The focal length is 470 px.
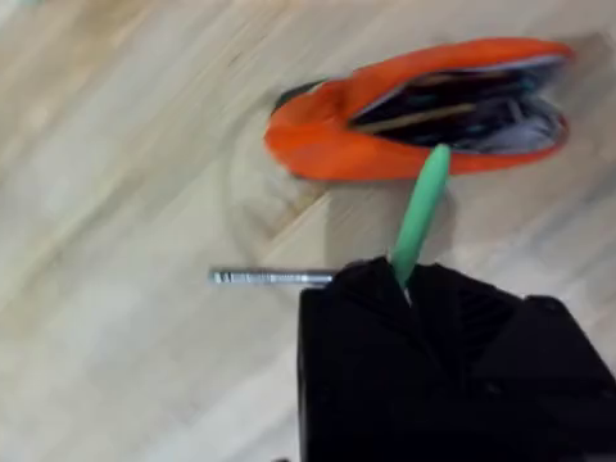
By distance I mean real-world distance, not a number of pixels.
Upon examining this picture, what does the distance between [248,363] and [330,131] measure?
0.257 metres

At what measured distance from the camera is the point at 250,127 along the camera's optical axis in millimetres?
430

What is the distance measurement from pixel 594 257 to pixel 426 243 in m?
0.145

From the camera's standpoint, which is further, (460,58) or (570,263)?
(570,263)

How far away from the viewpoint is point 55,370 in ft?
1.603

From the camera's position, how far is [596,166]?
412 millimetres

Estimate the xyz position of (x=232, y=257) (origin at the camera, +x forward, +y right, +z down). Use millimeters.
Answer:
(452, -73, 26)

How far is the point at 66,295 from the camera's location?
47.3cm

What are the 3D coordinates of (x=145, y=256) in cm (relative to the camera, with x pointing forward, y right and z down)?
(45.9, -16.2, 2.5)

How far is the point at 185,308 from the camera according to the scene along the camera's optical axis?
1.524 feet

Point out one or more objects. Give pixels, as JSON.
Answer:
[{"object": "green pen", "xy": [422, 213]}]

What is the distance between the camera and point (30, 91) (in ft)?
1.446

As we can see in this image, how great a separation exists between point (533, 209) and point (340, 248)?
6.78 inches

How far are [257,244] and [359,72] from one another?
18.4 centimetres

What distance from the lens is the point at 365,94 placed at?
0.326 metres

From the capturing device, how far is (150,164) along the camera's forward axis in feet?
1.454

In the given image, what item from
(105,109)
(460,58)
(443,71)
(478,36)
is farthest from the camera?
(105,109)

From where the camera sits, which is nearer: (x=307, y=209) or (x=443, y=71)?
(x=443, y=71)
